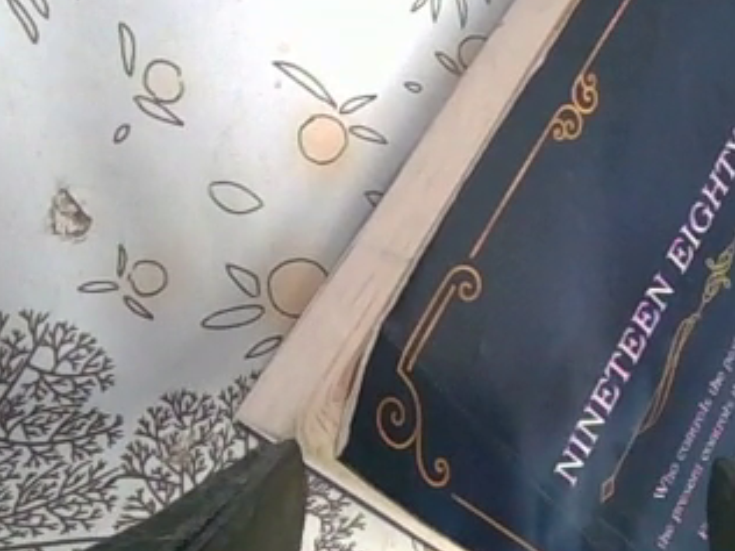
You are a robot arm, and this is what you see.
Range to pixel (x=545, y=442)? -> 16.6 cm
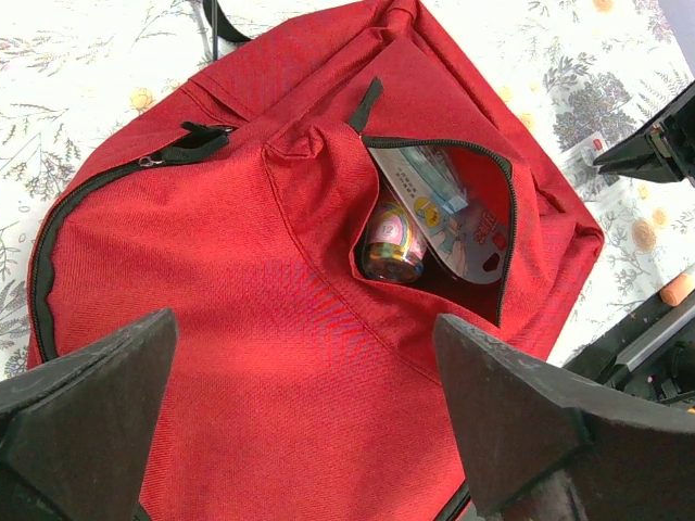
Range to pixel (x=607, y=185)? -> 56.7 cm
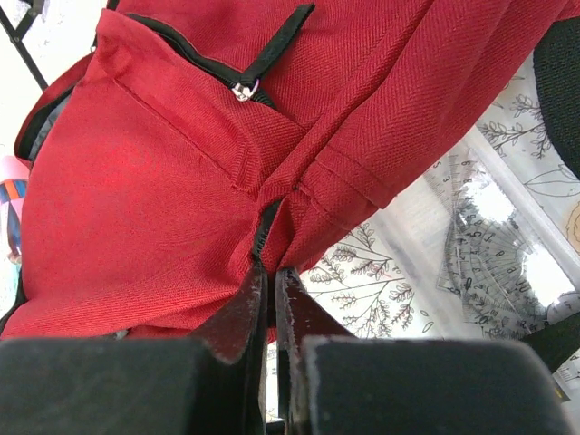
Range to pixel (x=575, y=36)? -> 19.6 cm
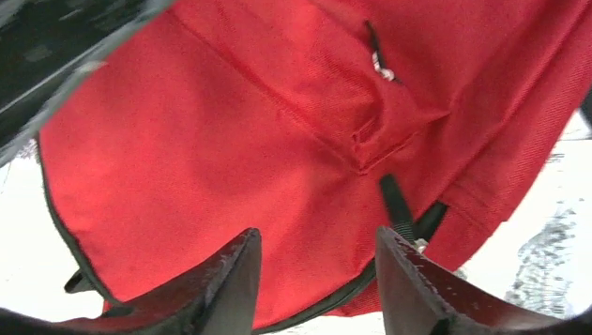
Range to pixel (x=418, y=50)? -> 22.1 cm
